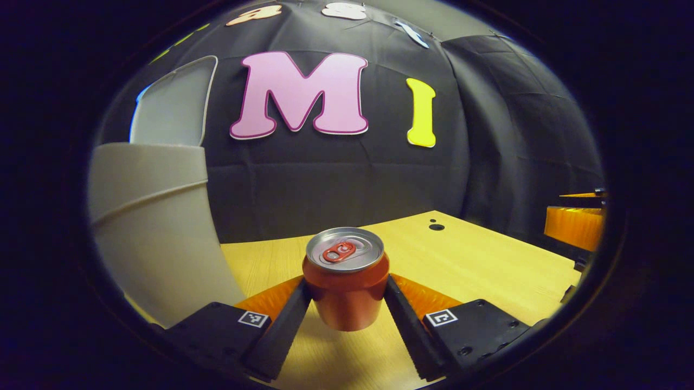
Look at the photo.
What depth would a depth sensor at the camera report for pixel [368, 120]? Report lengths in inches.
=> Approx. 17.3 in
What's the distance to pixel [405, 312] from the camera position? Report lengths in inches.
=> Approx. 3.0 in
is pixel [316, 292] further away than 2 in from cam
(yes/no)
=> Yes
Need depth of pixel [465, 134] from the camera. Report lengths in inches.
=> Approx. 23.6 in
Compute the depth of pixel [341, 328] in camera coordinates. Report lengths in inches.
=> Approx. 4.6 in
